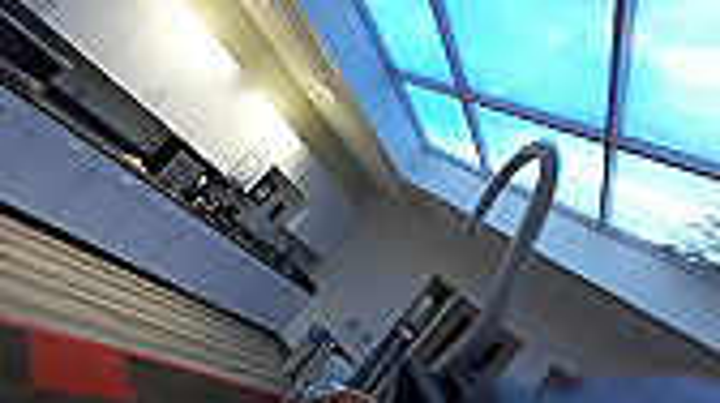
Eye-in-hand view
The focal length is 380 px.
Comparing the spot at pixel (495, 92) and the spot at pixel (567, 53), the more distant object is the spot at pixel (495, 92).
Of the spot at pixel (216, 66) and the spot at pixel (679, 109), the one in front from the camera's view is the spot at pixel (679, 109).
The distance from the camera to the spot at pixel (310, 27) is 3.42m.
